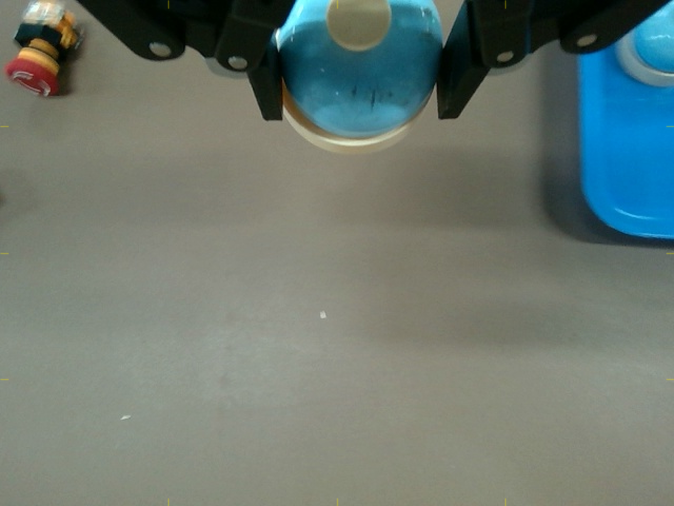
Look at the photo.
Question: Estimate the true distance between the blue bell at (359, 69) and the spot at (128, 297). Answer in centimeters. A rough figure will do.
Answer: 28

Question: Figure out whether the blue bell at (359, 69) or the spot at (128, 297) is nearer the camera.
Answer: blue bell at (359, 69)

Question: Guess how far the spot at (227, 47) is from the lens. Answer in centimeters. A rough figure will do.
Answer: 11

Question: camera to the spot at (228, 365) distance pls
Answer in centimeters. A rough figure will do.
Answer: 31

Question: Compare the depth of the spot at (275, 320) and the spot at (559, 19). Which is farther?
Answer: spot at (275, 320)

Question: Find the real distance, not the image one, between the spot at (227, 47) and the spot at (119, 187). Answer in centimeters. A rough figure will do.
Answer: 28

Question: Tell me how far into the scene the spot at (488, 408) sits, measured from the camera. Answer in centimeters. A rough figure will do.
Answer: 28

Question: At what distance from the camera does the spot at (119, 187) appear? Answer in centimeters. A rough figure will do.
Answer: 34

